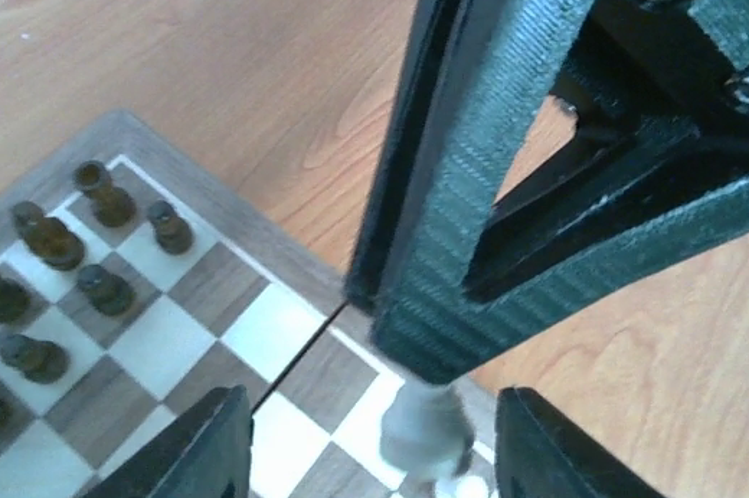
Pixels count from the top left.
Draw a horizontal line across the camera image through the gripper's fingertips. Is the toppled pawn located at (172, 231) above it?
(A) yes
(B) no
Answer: A
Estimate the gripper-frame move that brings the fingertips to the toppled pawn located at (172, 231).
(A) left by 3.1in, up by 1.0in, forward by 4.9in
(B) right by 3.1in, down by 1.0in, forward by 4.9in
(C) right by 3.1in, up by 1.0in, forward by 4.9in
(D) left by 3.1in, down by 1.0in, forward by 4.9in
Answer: D
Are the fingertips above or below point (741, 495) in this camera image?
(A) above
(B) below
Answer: A
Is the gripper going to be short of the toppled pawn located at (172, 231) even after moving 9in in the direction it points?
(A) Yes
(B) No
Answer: B
